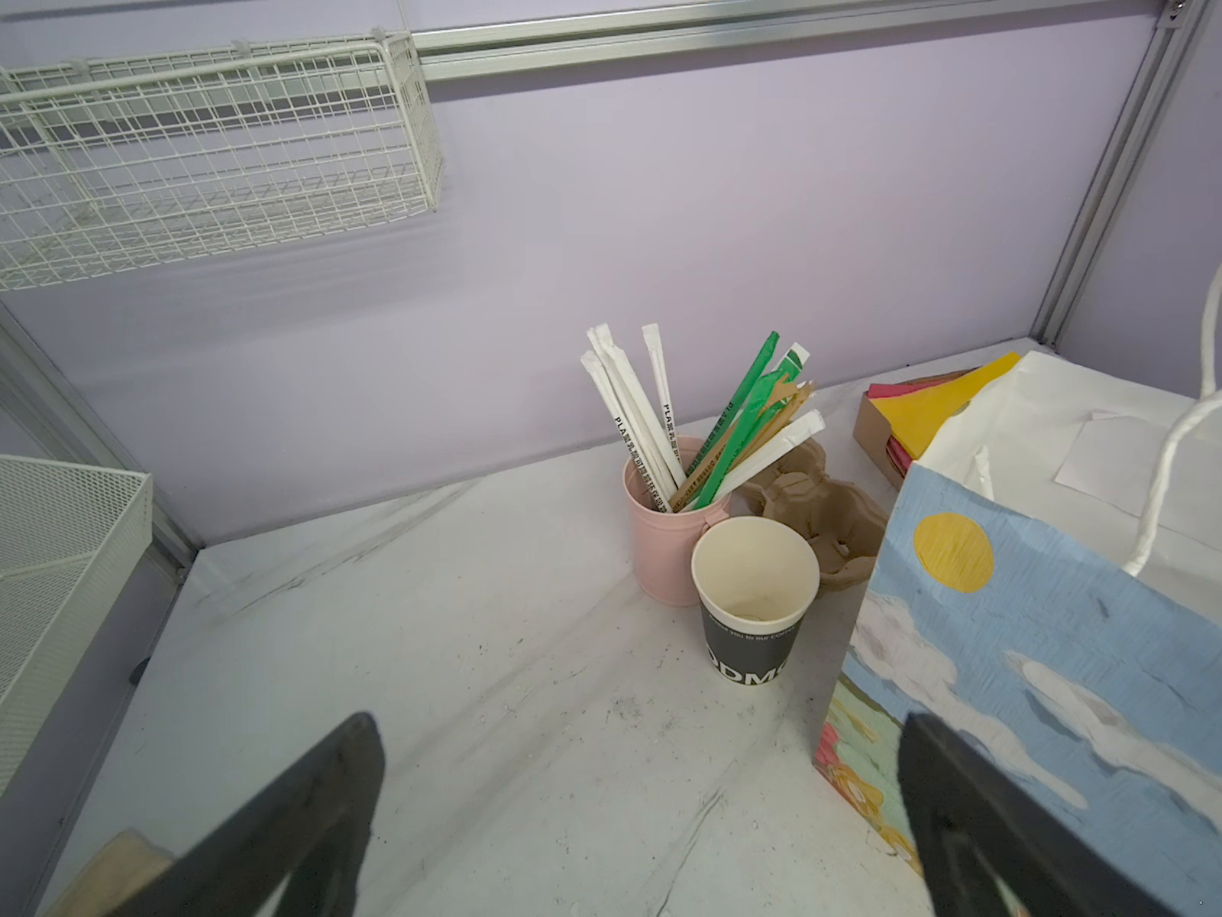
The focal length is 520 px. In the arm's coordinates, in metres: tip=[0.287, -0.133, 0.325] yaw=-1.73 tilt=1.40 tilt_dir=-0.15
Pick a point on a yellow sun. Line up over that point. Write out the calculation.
Yellow sun: at (952, 545)
Spot straight below the gripper: below the picture
Offset right in the picture ~ 0.118 m
Offset up in the picture ~ 0.093 m
Picture right, in the arm's axes = (cos(yaw), sin(yaw)) = (cos(-1.73), sin(-1.73)) = (-0.159, -0.987)
Picture up, in the arm's axes = (-sin(yaw), cos(yaw)) = (0.987, -0.159)
Move = offset right * picture right + offset up * picture up = 0.118 * (-0.159, -0.987) + 0.093 * (0.987, -0.159) = (0.073, -0.131) m
New position = tip + move = (0.287, -0.133) + (0.073, -0.131) = (0.360, -0.264) m
Distance to move = sqrt(0.073**2 + (-0.131)**2) = 0.150 m
Lined up to begin with (within 0.02 m)? 0.150 >= 0.02, so no
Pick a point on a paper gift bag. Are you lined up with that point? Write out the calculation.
Paper gift bag: at (1217, 772)
Spot straight below the gripper: below the picture
Offset right in the picture ~ 0.166 m
Offset up in the picture ~ 0.022 m
Picture right, in the arm's axes = (cos(yaw), sin(yaw)) = (cos(-1.73), sin(-1.73)) = (-0.159, -0.987)
Picture up, in the arm's axes = (-sin(yaw), cos(yaw)) = (0.987, -0.159)
Move = offset right * picture right + offset up * picture up = 0.166 * (-0.159, -0.987) + 0.022 * (0.987, -0.159) = (-0.005, -0.167) m
New position = tip + move = (0.287, -0.133) + (-0.005, -0.167) = (0.282, -0.300) m
Distance to move = sqrt((-0.005)**2 + (-0.167)**2) = 0.167 m
Lined up (within 0.02 m)? 0.167 >= 0.02, so no
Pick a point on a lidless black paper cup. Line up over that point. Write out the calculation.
Lidless black paper cup: at (754, 565)
Spot straight below the gripper: below the picture
Offset right in the picture ~ 0.076 m
Offset up in the picture ~ 0.235 m
Picture right, in the arm's axes = (cos(yaw), sin(yaw)) = (cos(-1.73), sin(-1.73)) = (-0.159, -0.987)
Picture up, in the arm's axes = (-sin(yaw), cos(yaw)) = (0.987, -0.159)
Move = offset right * picture right + offset up * picture up = 0.076 * (-0.159, -0.987) + 0.235 * (0.987, -0.159) = (0.220, -0.112) m
New position = tip + move = (0.287, -0.133) + (0.220, -0.112) = (0.507, -0.245) m
Distance to move = sqrt(0.220**2 + (-0.112)**2) = 0.247 m
Lined up to begin with (within 0.02 m)? 0.247 >= 0.02, so no
